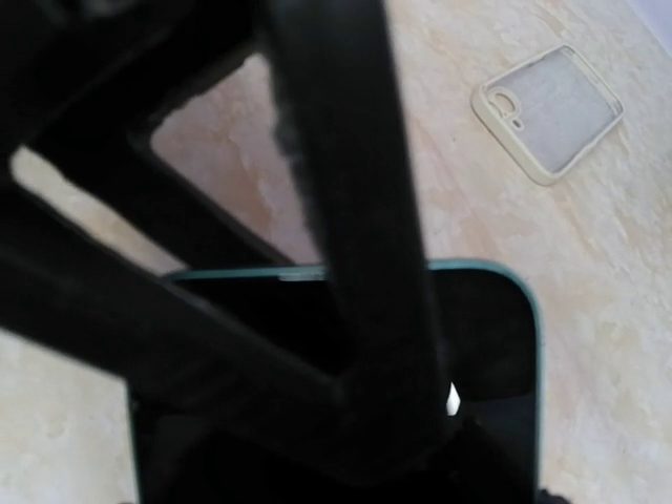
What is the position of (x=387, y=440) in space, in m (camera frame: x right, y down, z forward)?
(0.007, 0.024, 0.065)

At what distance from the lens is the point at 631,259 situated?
12.57 inches

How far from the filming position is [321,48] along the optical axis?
0.043m

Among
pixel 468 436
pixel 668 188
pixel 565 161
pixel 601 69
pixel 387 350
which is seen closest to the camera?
pixel 387 350

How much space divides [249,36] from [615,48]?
19.13 inches

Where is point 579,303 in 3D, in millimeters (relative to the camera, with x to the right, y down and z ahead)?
(139, 29, 283)

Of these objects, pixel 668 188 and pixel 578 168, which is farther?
pixel 668 188

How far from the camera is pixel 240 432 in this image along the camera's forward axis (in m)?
0.062

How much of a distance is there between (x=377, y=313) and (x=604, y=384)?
259 millimetres

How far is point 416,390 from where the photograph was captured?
63 millimetres

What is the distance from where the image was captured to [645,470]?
250 mm

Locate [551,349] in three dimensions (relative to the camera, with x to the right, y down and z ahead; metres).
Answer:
(0.114, 0.050, 0.261)

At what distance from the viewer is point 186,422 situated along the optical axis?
86 millimetres

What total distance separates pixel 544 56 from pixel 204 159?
0.292 metres

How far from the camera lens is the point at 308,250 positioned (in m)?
0.235

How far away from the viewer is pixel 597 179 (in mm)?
343

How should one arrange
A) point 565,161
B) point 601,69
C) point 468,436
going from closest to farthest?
point 468,436 → point 565,161 → point 601,69

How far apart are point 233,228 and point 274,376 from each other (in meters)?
0.046

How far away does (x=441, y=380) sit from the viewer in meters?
0.064

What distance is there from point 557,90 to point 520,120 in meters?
0.065

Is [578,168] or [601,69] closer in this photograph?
[578,168]

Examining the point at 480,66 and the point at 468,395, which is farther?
the point at 480,66
